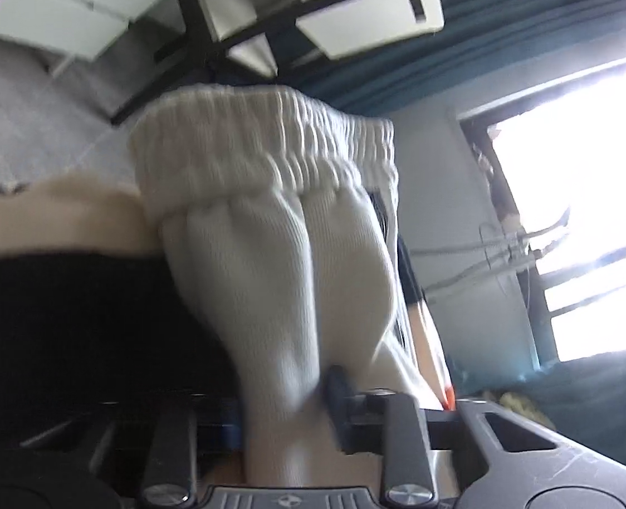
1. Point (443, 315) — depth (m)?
That's 1.649 meters.
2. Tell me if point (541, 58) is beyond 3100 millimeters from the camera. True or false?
false
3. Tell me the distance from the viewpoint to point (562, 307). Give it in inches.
That's 63.4 inches.
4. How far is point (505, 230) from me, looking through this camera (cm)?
160.6 centimeters from the camera.
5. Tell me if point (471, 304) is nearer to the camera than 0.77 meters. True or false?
false
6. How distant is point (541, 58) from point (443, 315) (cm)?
They're about 119.3 centimeters apart.
